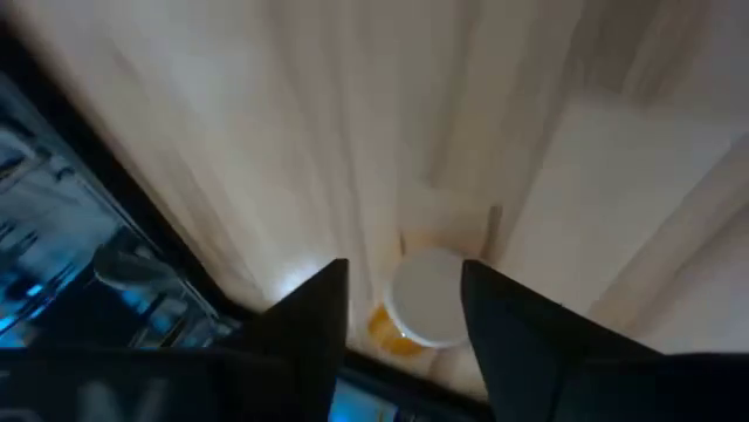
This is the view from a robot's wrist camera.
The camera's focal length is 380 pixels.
> If I want the fingers aimed exactly at the white cap seen at 418,307, how do I shift them without going forward? Write numbers in words.
one centimetre to the right and three centimetres down
> Would the white cap seen at 418,307 remain out ahead of the end effector after it moves 7.5 centimetres forward?
nope
